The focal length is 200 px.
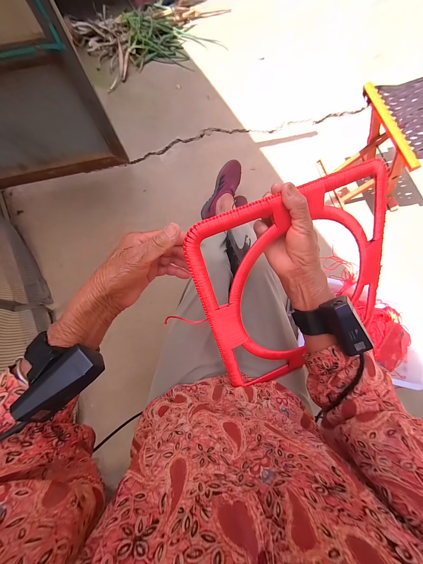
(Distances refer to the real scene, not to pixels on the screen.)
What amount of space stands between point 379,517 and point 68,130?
3.830ft

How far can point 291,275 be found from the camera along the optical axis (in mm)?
288

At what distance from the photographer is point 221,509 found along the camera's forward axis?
17.1 centimetres

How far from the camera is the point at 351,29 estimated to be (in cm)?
116.5

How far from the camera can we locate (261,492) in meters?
0.188

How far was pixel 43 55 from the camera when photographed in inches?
21.25

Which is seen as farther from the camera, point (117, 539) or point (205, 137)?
point (205, 137)

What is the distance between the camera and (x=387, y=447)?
0.218 m

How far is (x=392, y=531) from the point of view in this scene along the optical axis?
156 millimetres

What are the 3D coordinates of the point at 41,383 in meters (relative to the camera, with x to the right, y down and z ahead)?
(-0.150, 0.090, 0.180)

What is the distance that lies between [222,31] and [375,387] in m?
1.834

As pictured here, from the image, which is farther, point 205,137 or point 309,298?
point 205,137

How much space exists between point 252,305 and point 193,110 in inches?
43.72

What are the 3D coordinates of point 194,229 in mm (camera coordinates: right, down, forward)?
(-20, -64, 250)

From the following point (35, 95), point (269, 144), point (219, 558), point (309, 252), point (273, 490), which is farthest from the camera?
point (269, 144)

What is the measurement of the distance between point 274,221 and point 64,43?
747mm

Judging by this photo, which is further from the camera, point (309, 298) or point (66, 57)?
point (66, 57)

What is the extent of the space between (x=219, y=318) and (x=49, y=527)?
0.820 feet

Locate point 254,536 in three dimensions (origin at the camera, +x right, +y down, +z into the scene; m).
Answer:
(0.031, 0.188, 0.151)

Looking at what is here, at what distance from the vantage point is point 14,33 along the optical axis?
51.8cm

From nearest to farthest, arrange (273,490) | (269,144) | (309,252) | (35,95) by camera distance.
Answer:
(273,490)
(309,252)
(35,95)
(269,144)

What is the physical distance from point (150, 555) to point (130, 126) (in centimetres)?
130.4

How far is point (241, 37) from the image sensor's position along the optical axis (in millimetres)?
1155
